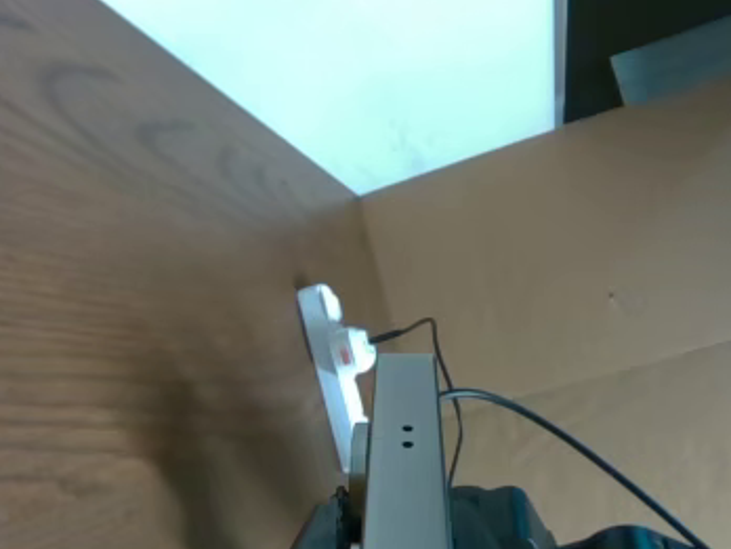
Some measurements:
Prompt: Tell me the distance from the viewpoint to the spot at pixel (643, 316).
A: 104 cm
B: 249 cm
C: 384 cm
D: 161 cm
Response: A

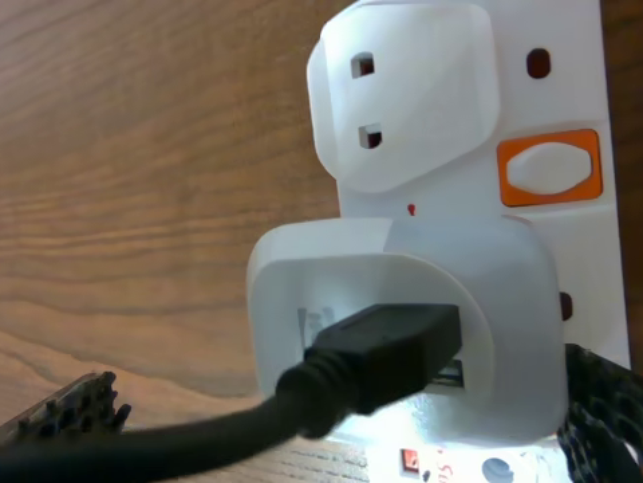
Prompt: Tell me the distance from the viewpoint to the spot at pixel (14, 314).
A: 51 cm
B: 26 cm
C: 36 cm
D: 72 cm
Response: B

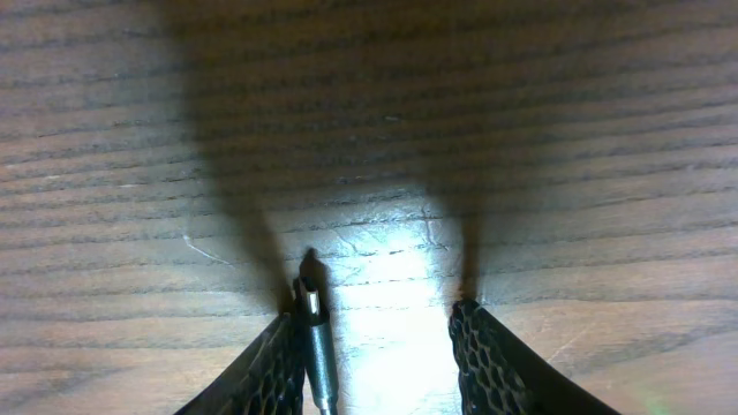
Prompt: Tell me the distance from the viewpoint to the spot at pixel (212, 143).
A: 4 cm
B: 7 cm
Response: B

